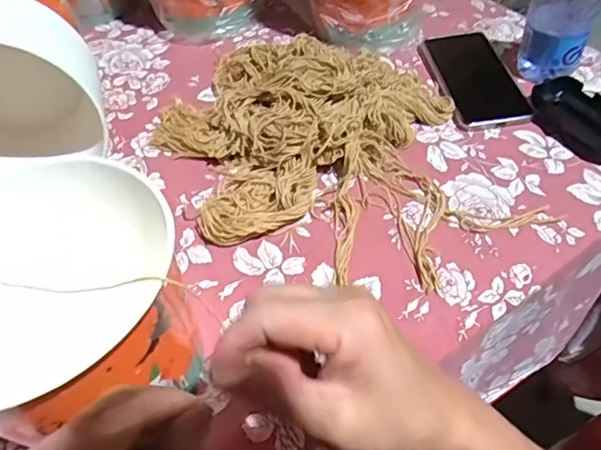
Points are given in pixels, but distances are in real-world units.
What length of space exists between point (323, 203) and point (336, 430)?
271 mm

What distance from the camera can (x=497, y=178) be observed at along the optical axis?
1.544 ft

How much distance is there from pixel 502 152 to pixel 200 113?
1.040 feet

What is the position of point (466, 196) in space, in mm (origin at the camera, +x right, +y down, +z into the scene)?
(152, -26, 458)

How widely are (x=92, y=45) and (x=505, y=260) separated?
592 mm

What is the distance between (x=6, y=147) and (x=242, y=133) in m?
0.290

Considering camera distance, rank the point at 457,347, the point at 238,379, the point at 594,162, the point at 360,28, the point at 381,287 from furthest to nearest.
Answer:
the point at 360,28
the point at 594,162
the point at 381,287
the point at 457,347
the point at 238,379

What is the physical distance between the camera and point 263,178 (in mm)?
485

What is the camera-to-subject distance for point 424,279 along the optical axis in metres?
0.404

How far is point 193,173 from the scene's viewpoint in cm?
51.8

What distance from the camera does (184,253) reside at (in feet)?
1.481

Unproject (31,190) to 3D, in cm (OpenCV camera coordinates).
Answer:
(-17.1, -2.2, 33.4)

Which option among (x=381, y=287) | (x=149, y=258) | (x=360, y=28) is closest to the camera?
(x=149, y=258)

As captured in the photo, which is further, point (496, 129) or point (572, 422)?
point (572, 422)

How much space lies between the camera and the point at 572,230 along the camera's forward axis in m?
0.418

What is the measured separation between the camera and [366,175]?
48.7 cm

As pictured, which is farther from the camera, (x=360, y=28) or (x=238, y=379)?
(x=360, y=28)

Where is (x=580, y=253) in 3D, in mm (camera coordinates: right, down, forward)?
(235, 24, 414)

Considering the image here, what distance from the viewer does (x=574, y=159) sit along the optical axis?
1.558 feet

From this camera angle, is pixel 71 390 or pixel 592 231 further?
pixel 592 231

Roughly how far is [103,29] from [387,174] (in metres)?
0.490

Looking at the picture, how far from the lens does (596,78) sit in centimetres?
55.7

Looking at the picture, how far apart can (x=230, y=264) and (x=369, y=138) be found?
17.9 centimetres
